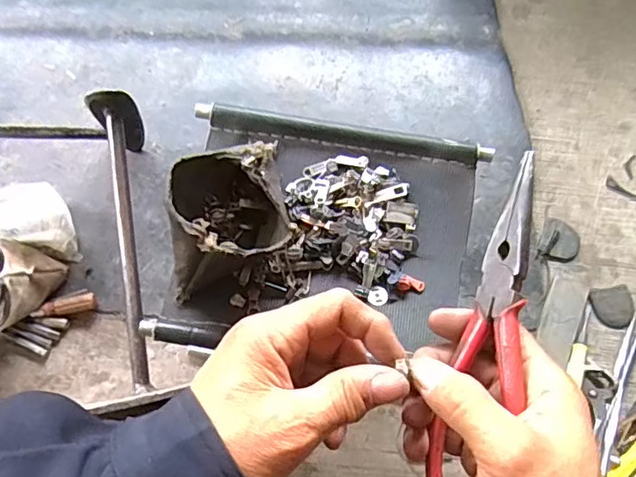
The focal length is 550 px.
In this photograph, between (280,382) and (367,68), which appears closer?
(280,382)

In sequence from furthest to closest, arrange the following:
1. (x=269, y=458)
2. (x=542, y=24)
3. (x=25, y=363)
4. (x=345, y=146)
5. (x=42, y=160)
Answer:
(x=542, y=24), (x=42, y=160), (x=25, y=363), (x=345, y=146), (x=269, y=458)

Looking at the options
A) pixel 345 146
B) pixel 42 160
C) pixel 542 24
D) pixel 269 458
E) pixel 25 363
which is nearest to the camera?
pixel 269 458

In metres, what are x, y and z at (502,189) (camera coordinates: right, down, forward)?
(0.249, -0.067, 0.740)

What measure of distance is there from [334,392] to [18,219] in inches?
21.20

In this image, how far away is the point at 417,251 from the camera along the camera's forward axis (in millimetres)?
520

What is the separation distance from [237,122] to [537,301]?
1.465 ft

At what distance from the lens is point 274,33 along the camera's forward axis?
82.2cm

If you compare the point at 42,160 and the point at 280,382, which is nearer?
the point at 280,382

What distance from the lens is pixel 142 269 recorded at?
2.312 feet

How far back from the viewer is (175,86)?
30.88 inches

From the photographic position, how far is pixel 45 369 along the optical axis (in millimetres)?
672

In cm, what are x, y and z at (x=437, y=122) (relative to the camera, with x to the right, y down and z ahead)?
(17.0, -16.5, 77.6)

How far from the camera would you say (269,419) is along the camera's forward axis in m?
0.244

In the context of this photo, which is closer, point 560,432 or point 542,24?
point 560,432

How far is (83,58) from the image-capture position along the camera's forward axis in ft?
2.587

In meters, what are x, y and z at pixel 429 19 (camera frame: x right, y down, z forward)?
(0.168, -0.331, 0.826)

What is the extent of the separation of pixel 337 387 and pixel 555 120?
662 mm

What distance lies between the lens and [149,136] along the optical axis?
0.756 metres

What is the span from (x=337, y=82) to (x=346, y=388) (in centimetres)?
60.9

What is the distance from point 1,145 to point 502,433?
0.759m

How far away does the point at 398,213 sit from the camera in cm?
51.8

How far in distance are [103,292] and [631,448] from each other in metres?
0.672
